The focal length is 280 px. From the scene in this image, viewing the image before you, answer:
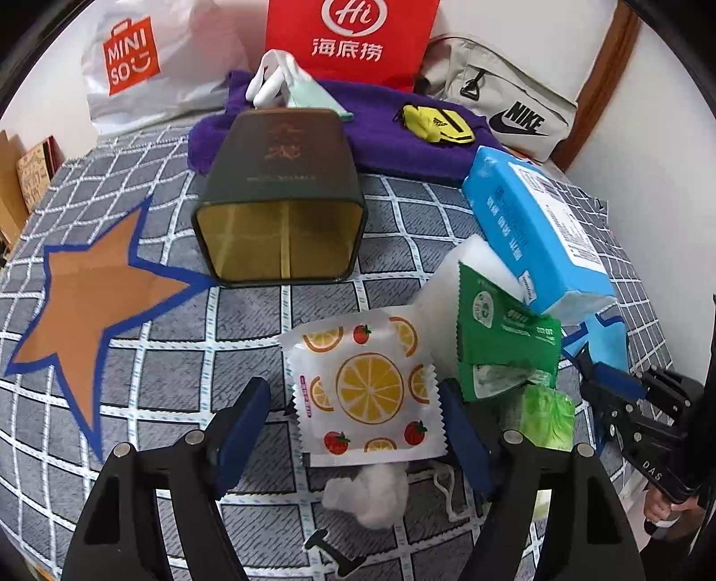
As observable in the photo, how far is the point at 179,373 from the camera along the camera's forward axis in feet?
0.38

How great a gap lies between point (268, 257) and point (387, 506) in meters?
0.13

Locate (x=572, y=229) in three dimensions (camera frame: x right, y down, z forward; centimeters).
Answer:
(17.5, -6.5, 16.1)

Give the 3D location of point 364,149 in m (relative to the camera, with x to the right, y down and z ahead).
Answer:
(0.009, -0.135, 0.201)

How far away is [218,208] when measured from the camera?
0.10m

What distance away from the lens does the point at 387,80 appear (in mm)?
297

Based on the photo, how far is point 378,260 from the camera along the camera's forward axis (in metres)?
0.18

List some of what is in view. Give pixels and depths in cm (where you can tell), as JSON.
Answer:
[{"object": "purple towel", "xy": [403, 144], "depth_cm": 20.2}, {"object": "big blue tissue pack", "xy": [538, 232], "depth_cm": 15.0}, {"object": "Miniso bag", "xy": [148, 61]}, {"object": "dark tin box", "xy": [276, 200], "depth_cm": 10.3}, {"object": "yellow pouch", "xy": [436, 123]}, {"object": "Nike bag", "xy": [506, 102], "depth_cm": 30.1}]

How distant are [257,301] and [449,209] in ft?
0.58

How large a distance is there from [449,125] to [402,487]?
39.5 centimetres

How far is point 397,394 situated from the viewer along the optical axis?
102 mm

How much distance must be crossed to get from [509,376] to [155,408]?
0.17 metres

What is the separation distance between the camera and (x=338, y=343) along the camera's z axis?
105mm

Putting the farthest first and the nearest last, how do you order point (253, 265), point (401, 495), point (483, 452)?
point (253, 265) → point (401, 495) → point (483, 452)

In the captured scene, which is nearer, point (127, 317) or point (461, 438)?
point (461, 438)

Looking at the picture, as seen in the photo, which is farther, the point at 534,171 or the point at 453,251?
the point at 534,171

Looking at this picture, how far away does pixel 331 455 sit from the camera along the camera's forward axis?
10.2cm

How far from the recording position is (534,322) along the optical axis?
0.13 metres
